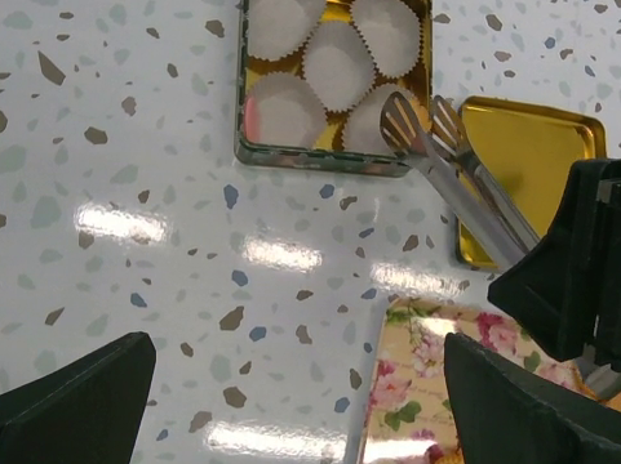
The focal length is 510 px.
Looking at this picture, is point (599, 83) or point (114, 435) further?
point (599, 83)

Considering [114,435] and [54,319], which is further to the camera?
[54,319]

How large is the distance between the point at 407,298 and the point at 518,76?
0.914 ft

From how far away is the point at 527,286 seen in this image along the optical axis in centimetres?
27.9

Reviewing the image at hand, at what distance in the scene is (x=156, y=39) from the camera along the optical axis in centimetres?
46.1

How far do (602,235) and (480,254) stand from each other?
0.28 meters

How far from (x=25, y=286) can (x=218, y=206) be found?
16.8 centimetres

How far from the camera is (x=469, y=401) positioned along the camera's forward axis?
0.12 m

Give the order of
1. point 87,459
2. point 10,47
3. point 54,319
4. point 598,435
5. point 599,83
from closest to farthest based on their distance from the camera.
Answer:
point 598,435, point 87,459, point 54,319, point 10,47, point 599,83

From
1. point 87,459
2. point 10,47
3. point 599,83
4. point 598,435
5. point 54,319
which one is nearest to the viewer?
point 598,435

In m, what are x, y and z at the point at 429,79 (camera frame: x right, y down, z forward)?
(0.109, -0.139, 0.463)

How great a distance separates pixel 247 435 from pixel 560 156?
0.43 meters

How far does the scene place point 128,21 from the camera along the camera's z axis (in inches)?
18.03

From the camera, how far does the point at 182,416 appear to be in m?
0.41

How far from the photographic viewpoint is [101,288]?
41.8cm

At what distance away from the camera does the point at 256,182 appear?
46.1 centimetres

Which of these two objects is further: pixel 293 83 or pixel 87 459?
pixel 293 83

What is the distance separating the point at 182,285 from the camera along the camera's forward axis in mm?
432

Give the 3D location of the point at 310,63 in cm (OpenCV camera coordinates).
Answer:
(0.0, -15.1, 46.0)

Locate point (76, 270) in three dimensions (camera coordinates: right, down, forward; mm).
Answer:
(-192, 32, 416)

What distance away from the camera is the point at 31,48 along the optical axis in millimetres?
436

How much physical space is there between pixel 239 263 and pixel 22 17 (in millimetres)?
277

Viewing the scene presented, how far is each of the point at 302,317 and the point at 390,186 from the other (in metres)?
0.15
